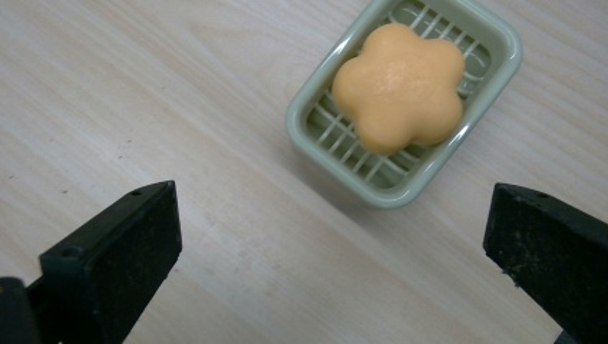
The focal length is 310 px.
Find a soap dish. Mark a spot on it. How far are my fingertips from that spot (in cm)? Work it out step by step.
Where the fingertips would meet: pixel (328, 189), depth ~ 11.2 cm
Soap dish: pixel (379, 197), depth ~ 16.4 cm
Ahead = object depth - fingertip depth = 16.4 - 11.2 = 5.2 cm
Right of the fingertips ~ 3.1 cm
Down from the fingertips ~ 0.7 cm
Distance = sqrt(ahead**2 + right**2 + down**2) = sqrt(5.2**2 + 3.1**2 + 0.7**2) = 6.1 cm
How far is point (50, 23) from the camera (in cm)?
22.2
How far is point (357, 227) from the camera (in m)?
0.195
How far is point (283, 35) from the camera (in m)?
0.209
